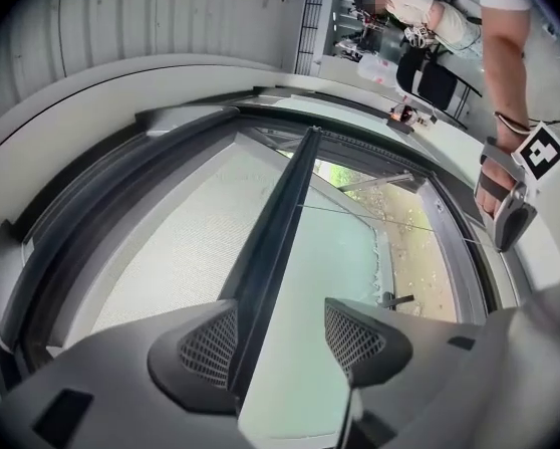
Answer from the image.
1. depth of the spot at column 274, row 355
Report lengths in centimetres. Digits only.
24.8
2. Say the depth of the spot at column 377, row 252. Report lengths in centimetres. Digits only.
55.9
3. Please report the distance between the lens and the spot at column 216, row 124. Report lengths in centimetres. Digits only.
39.3
4. From where this photo was taken, how far away is the spot at column 226, row 251? Report lengths in centimetres. Digits only.
32.9
5. Can you tell me whether the spot at column 163, row 117 or the spot at column 346, row 114 is closer to the camera?
spot at column 163, row 117
